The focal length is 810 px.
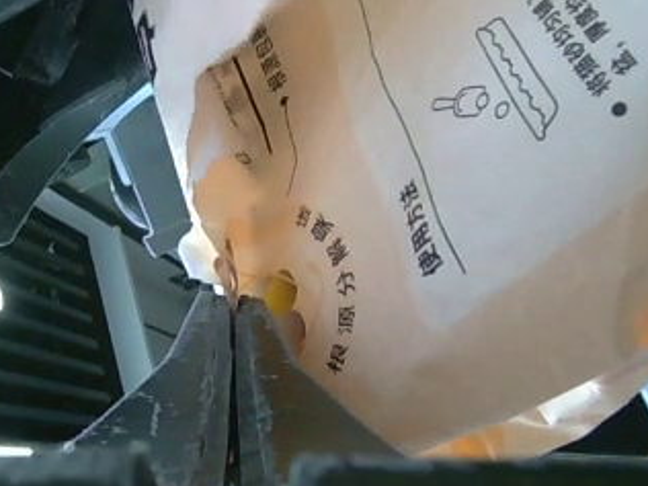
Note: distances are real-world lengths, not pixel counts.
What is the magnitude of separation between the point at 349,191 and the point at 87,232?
458.6 centimetres

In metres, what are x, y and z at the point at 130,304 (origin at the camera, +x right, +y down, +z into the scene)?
(-1.072, 0.338, 4.375)

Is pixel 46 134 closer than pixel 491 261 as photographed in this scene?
No

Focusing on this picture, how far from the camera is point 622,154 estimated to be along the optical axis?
0.131m

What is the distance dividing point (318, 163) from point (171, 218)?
2.129ft

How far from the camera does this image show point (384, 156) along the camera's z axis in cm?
14.8

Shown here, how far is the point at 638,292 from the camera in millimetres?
135

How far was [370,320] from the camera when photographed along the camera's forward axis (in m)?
0.139

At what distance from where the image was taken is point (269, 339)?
0.114 metres

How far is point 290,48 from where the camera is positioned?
0.533 ft

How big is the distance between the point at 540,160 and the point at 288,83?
52 mm

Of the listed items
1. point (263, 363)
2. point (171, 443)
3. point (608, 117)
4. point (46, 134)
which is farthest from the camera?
point (46, 134)

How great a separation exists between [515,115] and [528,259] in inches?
0.96

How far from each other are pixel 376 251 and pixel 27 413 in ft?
11.405

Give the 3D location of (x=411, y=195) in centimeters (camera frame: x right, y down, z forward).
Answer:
(1.5, -0.8, 14.4)

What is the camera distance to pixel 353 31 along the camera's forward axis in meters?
0.160

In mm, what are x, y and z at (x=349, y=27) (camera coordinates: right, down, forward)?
(5, -43, 161)

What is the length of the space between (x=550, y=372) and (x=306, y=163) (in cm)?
5.6

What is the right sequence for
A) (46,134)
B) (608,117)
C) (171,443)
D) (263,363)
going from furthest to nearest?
(46,134), (608,117), (263,363), (171,443)

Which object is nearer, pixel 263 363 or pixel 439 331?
pixel 263 363

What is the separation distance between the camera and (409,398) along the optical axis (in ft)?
0.454

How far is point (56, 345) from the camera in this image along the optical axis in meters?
3.700

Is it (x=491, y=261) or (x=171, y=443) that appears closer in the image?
(x=171, y=443)
